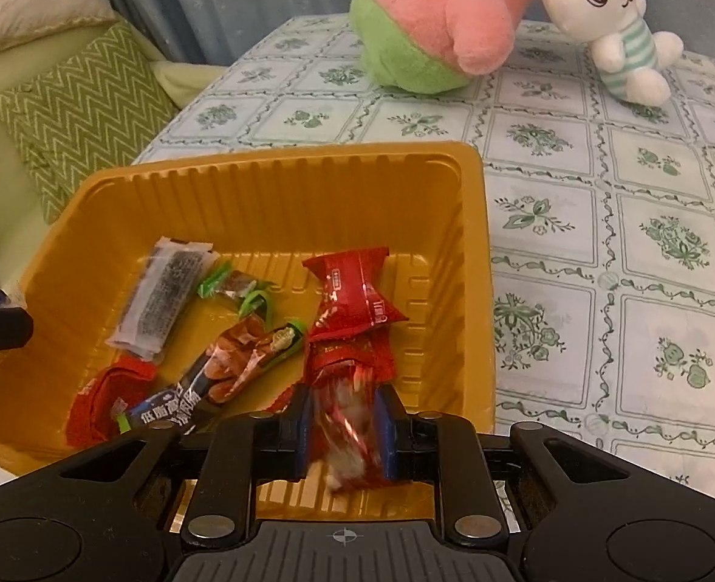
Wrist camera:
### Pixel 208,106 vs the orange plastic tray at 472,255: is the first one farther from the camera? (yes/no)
yes

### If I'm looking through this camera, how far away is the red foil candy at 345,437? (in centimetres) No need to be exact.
Somewhere near 19 centimetres.

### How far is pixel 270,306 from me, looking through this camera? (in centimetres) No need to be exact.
About 26 centimetres.

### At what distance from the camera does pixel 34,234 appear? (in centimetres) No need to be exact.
92 centimetres from the camera.

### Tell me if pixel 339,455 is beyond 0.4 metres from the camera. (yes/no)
no

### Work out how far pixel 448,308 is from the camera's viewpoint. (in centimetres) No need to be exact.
The depth is 21 centimetres.

